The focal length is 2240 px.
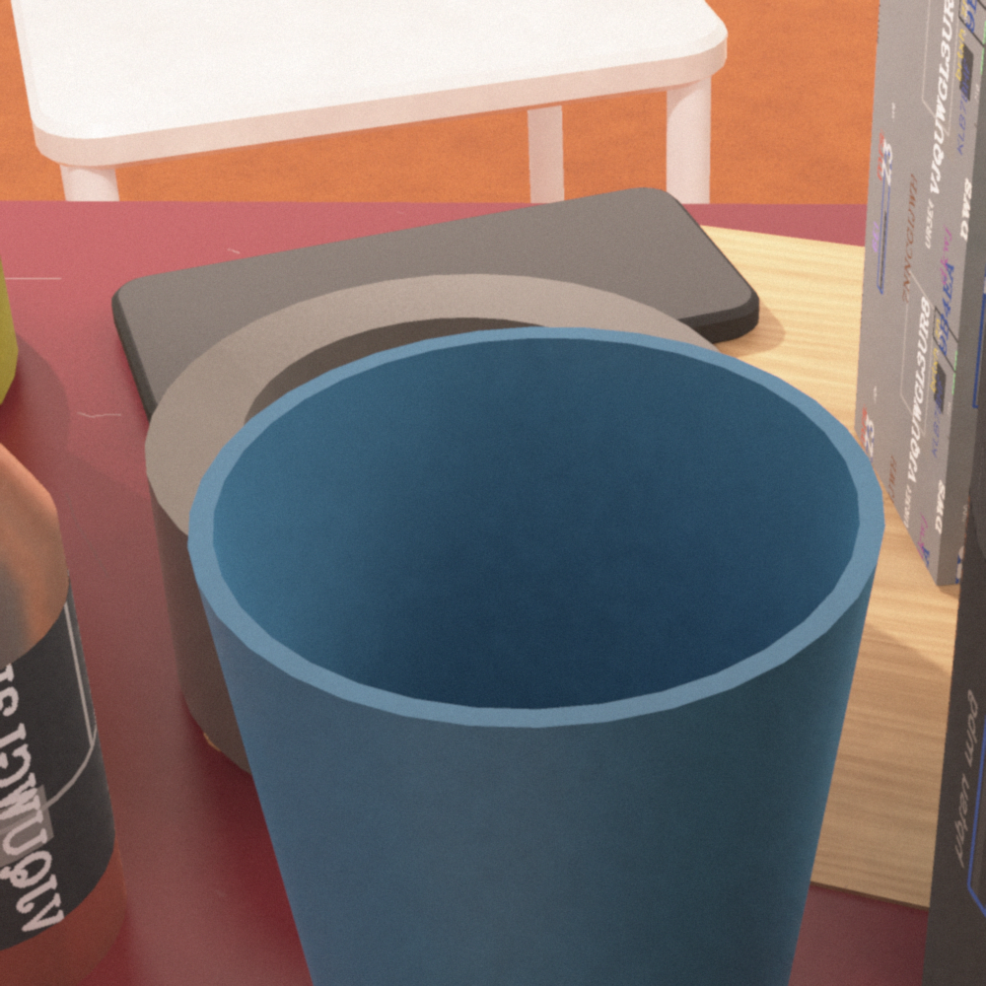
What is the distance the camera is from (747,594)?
1.009 feet

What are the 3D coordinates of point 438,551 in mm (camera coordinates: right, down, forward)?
(-8, 8, 318)

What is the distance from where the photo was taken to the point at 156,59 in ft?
4.618

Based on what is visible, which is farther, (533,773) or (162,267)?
(162,267)

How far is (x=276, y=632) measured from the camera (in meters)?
0.297

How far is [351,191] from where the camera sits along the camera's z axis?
2.264 m

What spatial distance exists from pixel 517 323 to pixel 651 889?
0.197 meters

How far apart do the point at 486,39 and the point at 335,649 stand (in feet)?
3.748

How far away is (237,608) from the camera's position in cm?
25.8

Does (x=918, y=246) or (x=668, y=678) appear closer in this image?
(x=668, y=678)

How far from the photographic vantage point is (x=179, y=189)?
2283 millimetres

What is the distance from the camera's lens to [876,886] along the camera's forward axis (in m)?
0.375

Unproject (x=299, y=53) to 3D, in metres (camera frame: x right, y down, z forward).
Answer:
(-0.122, -0.276, 1.406)

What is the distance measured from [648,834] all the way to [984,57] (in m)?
0.180

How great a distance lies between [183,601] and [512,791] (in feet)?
0.535

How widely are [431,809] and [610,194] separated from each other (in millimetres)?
339

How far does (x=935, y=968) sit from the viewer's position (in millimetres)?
222

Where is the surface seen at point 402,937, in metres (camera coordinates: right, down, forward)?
(-0.011, 0.053, 0.269)

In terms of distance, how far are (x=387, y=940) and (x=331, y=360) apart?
185 millimetres

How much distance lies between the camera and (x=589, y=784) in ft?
0.804

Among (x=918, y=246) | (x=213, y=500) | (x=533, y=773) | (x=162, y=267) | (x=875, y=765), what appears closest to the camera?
(x=533, y=773)

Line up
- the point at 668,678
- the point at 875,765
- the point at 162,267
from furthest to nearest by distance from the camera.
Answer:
the point at 162,267, the point at 875,765, the point at 668,678

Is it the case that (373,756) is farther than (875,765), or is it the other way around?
(875,765)
